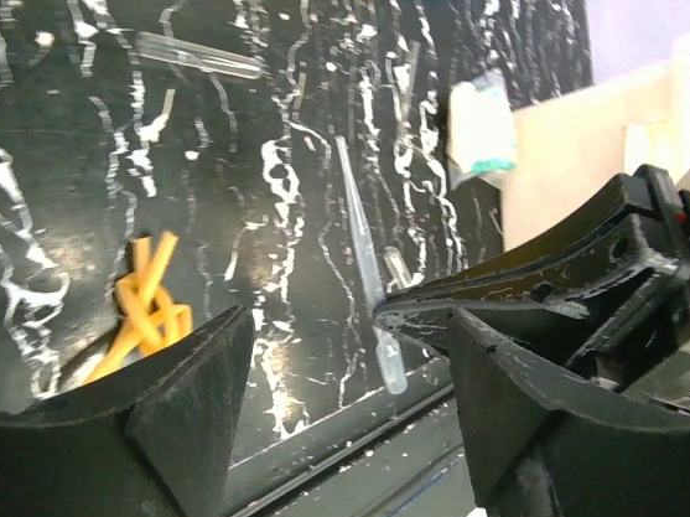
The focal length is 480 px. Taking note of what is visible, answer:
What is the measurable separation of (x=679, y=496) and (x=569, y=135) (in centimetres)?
46.2

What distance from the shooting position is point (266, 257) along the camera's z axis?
32.5 centimetres

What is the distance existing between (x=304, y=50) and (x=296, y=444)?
283 millimetres

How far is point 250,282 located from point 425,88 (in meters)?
0.25

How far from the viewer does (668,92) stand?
377mm

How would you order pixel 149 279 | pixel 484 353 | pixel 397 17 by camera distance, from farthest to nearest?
pixel 397 17 → pixel 149 279 → pixel 484 353

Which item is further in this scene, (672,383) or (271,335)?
(271,335)

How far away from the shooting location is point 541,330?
0.19m

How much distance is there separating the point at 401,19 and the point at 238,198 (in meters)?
0.23

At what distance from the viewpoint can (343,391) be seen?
36.9 cm

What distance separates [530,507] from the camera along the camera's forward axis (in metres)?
0.08

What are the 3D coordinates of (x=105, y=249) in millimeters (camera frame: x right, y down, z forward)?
(-128, -5, 259)

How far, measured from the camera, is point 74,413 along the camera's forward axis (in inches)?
2.60

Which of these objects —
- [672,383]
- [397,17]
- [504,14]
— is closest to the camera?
[672,383]

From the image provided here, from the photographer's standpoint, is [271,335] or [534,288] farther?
[271,335]

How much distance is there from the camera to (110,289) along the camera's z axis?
261 millimetres

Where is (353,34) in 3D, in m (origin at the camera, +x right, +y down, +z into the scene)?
(0.007, -0.177, 0.378)

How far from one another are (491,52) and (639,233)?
418 millimetres

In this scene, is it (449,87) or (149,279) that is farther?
(449,87)

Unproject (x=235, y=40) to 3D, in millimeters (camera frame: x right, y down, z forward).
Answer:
(-70, -141, 310)

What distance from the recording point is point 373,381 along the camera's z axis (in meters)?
0.39

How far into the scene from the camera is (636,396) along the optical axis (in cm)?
17.1

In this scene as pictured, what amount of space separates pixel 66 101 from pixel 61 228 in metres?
0.07
